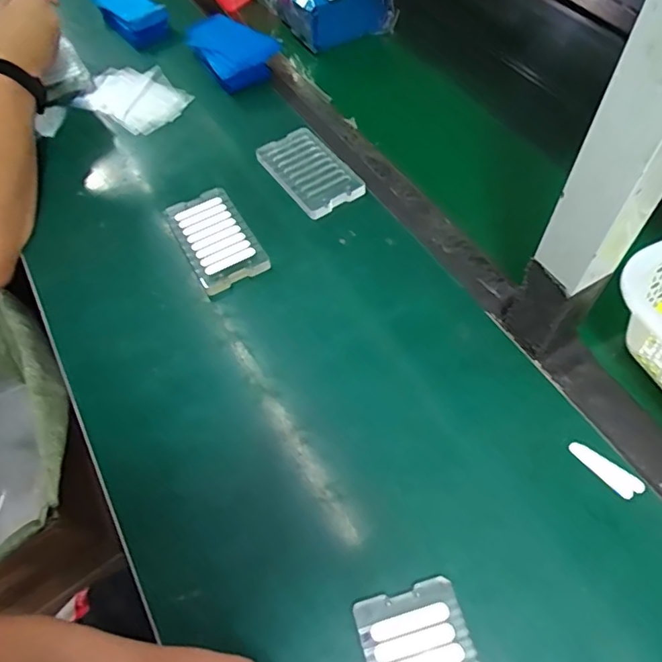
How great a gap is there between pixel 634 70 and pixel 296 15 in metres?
0.590

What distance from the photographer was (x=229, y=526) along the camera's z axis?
15.38 inches

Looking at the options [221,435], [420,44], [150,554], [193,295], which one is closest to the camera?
[150,554]

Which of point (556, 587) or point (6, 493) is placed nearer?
point (556, 587)

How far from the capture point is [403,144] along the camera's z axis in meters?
1.014

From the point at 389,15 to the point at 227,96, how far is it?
0.857 ft

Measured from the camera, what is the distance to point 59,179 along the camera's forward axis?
613 mm

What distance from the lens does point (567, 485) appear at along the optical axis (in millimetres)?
393

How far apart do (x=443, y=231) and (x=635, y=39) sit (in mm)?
281

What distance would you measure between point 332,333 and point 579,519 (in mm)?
242

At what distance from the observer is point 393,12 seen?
0.743 meters

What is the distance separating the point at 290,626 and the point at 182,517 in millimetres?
107

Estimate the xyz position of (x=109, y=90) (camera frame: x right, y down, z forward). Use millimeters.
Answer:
(-290, -315, 702)

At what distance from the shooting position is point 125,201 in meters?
0.600

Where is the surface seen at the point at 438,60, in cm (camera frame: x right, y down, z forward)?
(17.9, -45.1, 89.5)

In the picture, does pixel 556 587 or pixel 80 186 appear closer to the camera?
pixel 556 587

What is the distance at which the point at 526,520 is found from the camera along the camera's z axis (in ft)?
1.251

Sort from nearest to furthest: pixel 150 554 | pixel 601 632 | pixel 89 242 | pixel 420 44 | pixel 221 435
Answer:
pixel 601 632 < pixel 150 554 < pixel 221 435 < pixel 89 242 < pixel 420 44

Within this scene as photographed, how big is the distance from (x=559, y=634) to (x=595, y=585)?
4.0 cm

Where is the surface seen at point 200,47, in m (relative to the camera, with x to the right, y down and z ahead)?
(-0.171, -0.371, 0.701)

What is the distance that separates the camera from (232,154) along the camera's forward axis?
2.061 ft

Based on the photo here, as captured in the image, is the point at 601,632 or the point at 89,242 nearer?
the point at 601,632

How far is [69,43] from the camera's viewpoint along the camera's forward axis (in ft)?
2.262
